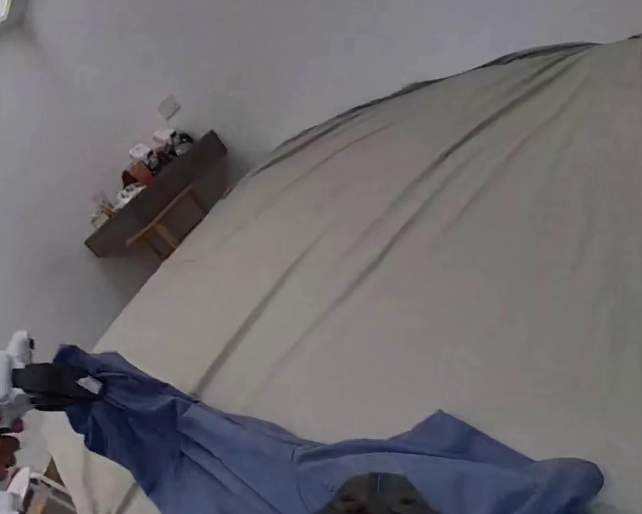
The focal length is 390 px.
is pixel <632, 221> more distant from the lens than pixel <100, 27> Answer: no
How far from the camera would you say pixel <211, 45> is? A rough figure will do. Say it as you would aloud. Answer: one thousand five hundred forty-eight millimetres
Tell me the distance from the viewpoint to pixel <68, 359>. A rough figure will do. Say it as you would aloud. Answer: four hundred nineteen millimetres
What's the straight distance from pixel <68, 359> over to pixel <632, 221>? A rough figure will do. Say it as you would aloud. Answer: six hundred eighty-one millimetres
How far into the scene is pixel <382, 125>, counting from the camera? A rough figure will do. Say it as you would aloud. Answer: one thousand ninety millimetres
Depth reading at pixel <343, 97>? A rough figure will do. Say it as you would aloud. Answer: one thousand four hundred seventy-one millimetres
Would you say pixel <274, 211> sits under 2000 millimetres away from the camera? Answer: yes
